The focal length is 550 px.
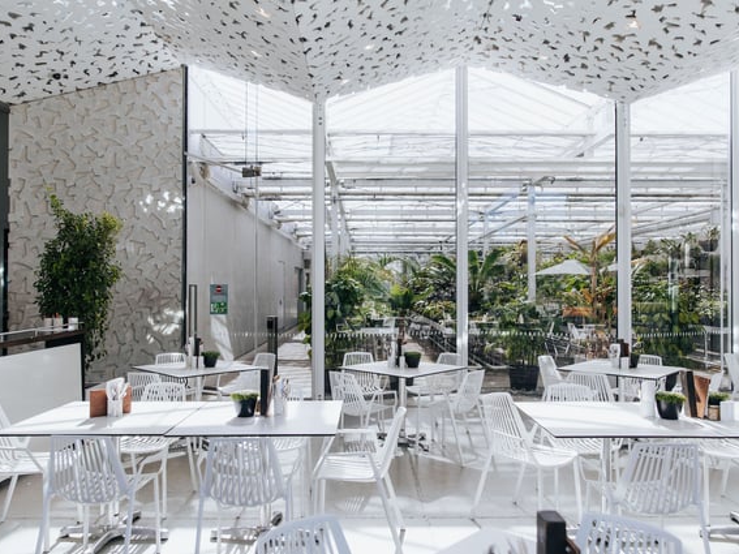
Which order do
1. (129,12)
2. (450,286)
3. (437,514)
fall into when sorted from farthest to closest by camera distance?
(450,286) > (129,12) > (437,514)

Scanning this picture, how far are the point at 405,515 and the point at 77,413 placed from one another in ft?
7.74

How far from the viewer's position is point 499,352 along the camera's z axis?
23.1ft

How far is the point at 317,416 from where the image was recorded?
11.7 ft

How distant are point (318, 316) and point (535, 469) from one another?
3.13m

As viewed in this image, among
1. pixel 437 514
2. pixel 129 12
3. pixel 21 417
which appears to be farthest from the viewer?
pixel 129 12

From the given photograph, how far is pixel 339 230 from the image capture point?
7.07 meters

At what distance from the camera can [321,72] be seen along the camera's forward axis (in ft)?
19.8

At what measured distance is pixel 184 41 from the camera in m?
6.17

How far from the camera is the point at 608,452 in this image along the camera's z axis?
3.54m

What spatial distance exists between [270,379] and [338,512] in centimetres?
117

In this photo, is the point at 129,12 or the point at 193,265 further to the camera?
the point at 193,265

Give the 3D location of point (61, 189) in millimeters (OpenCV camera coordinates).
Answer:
(-4075, -1157, 7376)

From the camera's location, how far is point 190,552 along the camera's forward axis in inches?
136

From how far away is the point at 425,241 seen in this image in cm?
713

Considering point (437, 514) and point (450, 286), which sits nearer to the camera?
point (437, 514)

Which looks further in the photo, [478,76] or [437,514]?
[478,76]

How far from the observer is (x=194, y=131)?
764cm

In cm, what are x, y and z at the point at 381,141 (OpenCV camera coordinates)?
(15, -178, 729)

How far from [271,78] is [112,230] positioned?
8.49ft

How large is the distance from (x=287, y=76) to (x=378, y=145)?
160 cm

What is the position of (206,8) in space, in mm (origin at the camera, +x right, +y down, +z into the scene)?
(-1516, -2499, 5173)

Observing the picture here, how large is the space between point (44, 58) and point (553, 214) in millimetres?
6390
